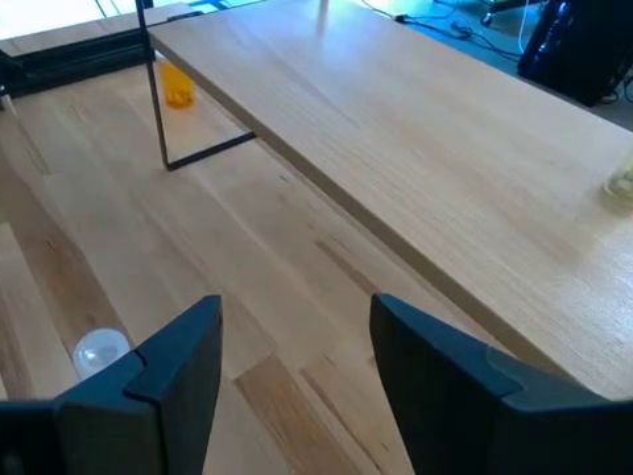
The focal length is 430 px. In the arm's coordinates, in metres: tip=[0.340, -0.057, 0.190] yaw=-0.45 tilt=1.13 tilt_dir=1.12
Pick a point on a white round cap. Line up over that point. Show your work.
White round cap: pixel (103, 345)
Going straight down, the gripper lands: below the picture
Gap right in the picture ≈ -0.104 m
Gap up in the picture ≈ 0.069 m
Picture right, in the arm's axes = (cos(yaw), sin(yaw)) = (cos(-0.45), sin(-0.45)) = (0.900, -0.435)
Picture up, in the arm's axes = (-sin(yaw), cos(yaw)) = (0.435, 0.900)
Move = gap right · picture right + gap up · picture up = -0.104 · (0.900, -0.435) + 0.069 · (0.435, 0.900) = (-0.064, 0.107) m
New position = tip + move = (0.340, -0.057) + (-0.064, 0.107) = (0.276, 0.050) m
Distance to move = √((-0.064)² + 0.107²) = 0.125 m
Lined up before moving (within 0.02 m)? 0.125 ≥ 0.02, so no
